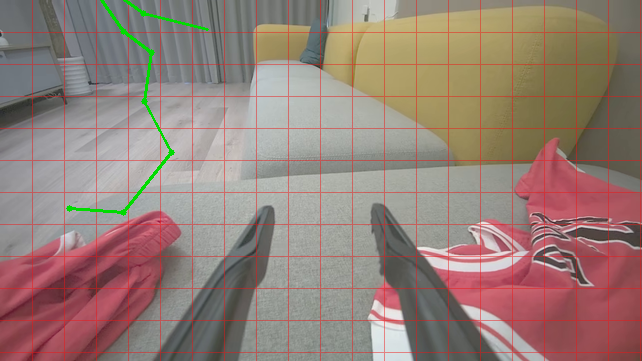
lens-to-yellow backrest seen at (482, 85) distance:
61.0 cm.
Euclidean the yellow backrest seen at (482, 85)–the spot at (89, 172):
158.8 cm.
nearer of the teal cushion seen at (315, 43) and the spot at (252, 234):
The spot at (252, 234).
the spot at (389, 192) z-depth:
35.7 cm.
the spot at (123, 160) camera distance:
122.5 cm.
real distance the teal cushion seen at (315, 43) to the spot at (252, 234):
245.4 cm.
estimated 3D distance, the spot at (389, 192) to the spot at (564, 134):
60.3 cm.
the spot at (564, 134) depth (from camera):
60.6 cm.
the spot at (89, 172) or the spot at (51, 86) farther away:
The spot at (51, 86).
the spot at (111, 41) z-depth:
280.4 cm.
